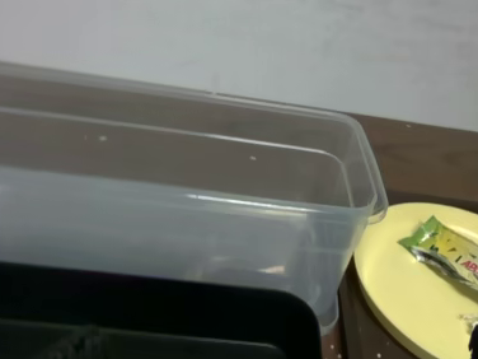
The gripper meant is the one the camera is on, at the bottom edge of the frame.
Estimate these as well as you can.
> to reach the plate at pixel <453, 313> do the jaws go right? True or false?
true
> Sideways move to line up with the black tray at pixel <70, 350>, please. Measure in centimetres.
4.1 centimetres left
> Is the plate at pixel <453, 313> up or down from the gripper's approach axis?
down
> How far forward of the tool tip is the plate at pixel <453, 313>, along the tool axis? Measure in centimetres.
17.1 centimetres
